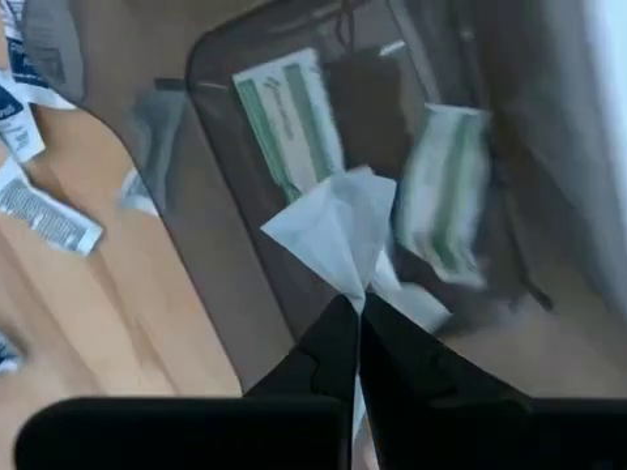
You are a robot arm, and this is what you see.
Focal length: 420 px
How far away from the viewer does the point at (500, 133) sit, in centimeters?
18 centimeters
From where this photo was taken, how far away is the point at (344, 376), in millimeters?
64 millimeters
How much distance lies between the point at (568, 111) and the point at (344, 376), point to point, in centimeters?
17 centimeters
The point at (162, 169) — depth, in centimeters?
21 centimeters
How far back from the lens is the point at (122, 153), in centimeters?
21 centimeters
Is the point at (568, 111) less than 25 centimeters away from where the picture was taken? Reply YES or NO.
YES
